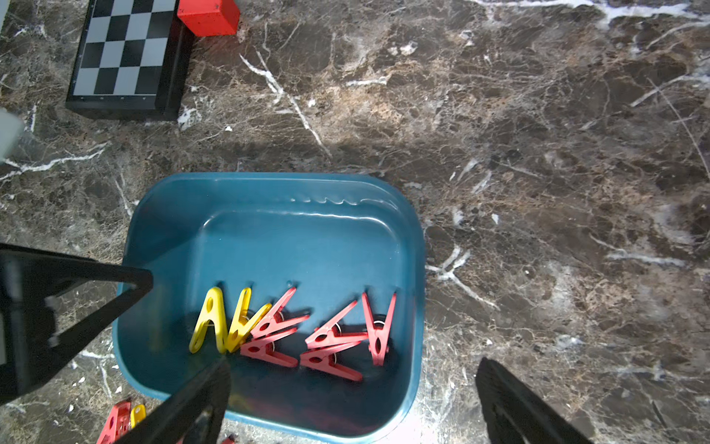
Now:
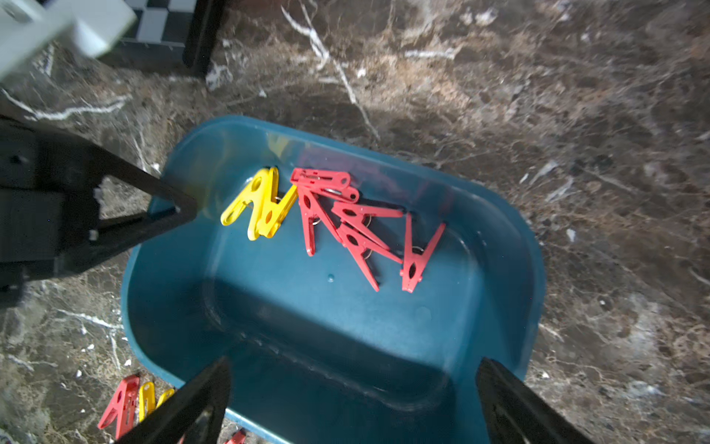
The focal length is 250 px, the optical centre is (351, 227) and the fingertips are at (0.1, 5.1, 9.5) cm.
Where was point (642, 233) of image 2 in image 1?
[550, 210]
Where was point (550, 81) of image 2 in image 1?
[464, 95]
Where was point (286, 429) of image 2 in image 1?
[277, 415]
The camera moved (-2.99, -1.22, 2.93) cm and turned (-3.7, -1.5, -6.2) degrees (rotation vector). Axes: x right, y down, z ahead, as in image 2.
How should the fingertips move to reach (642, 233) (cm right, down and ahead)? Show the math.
Match in image 1: (550, 210)
Lens distortion: small
With the camera's turn undone = (550, 210) rotated by (3.7, 1.5, 6.2) degrees = (563, 216)
Shift in x = 563 - 642 = -79 px
Pixels from centre = 563 - 351 = 212 px
Depth = (focal length * move right - pixels from centre * move ahead) / shift = (250 * (-2.99) - 212 * 2.93) / (-79) = (-747.5 - 621.16) / (-79) = -1368.66 / (-79) = 17.3 cm
Right of the camera ~ 20.3 cm
Down from the camera ~ 0.3 cm
Offset = (right, down, depth) - fingertips = (20.3, 0.3, 17.3) - (0.1, 5.1, 9.5) = (20.2, -4.8, 7.8) cm
Between the fingers? no
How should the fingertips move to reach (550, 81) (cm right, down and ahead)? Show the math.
Match in image 1: (464, 95)
Lens distortion: small
With the camera's turn undone = (464, 95) rotated by (3.7, 1.5, 6.2) degrees = (491, 86)
Shift in x = 491 - 550 = -59 px
Pixels from centre = 491 - 351 = 140 px
Depth = (focal length * move right - pixels from centre * move ahead) / shift = (250 * (-2.99) - 140 * 2.93) / (-59) = (-747.5 - 410.2) / (-59) = -1157.7 / (-59) = 19.6 cm
Right of the camera ~ 15.7 cm
Down from the camera ~ -10.7 cm
Offset = (right, down, depth) - fingertips = (15.7, -10.7, 19.6) - (0.1, 5.1, 9.5) = (15.6, -15.8, 10.1) cm
Between the fingers? no
